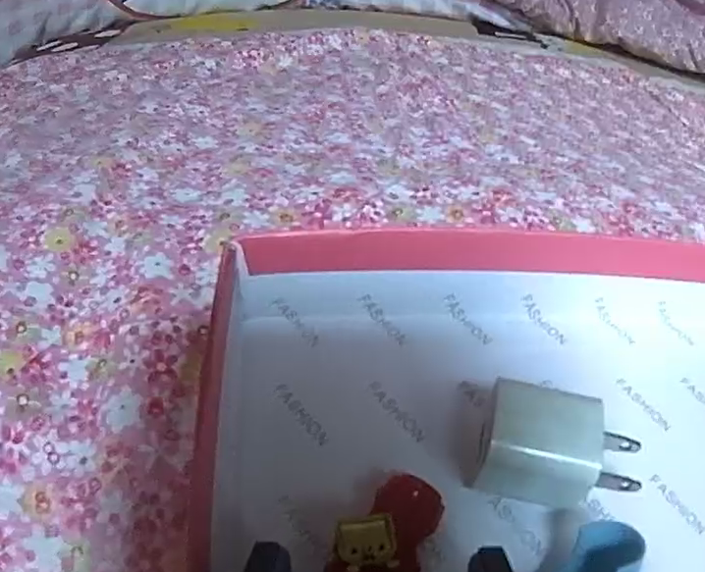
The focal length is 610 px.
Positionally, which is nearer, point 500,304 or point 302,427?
point 302,427

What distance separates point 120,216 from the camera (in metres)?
0.238

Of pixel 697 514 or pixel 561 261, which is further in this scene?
pixel 561 261

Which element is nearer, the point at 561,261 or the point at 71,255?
the point at 561,261

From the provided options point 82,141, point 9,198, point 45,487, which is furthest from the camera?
point 82,141

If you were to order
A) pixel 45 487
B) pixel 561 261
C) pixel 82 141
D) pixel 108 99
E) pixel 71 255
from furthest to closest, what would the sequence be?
pixel 108 99 > pixel 82 141 > pixel 71 255 > pixel 561 261 > pixel 45 487

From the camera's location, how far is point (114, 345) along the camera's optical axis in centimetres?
18.4

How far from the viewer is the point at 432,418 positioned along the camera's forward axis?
0.167 m

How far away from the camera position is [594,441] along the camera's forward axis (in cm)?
13.4

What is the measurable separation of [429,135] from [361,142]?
0.040 meters

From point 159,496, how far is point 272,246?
0.254 feet

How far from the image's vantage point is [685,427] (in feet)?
0.554

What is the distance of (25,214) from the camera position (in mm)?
227

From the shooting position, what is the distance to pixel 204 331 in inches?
7.43

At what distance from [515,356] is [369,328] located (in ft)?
0.154

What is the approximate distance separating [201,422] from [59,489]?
57mm

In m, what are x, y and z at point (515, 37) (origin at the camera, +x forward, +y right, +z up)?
(0.649, 0.183, 0.299)

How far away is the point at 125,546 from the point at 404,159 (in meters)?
0.218

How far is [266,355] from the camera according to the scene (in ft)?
0.590

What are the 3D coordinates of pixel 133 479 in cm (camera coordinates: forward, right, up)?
(15.1, -6.1, -5.1)

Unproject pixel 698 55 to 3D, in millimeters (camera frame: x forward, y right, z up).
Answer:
(601, 402, 299)

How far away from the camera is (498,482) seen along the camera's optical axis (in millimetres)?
140

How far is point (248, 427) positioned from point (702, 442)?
14.2cm
